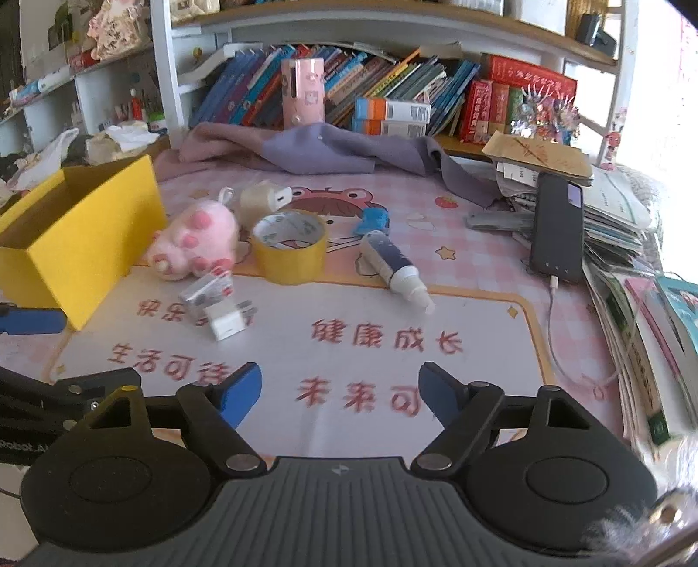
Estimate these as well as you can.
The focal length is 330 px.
Q1. Please check if the yellow tape roll near (301, 237)'s width goes beyond 2 inches.
A1. yes

Q2. I'm trying to figure out if the yellow tape roll near (301, 237) or the yellow cardboard box near (76, 235) is closer to the camera. Which?
A2. the yellow cardboard box

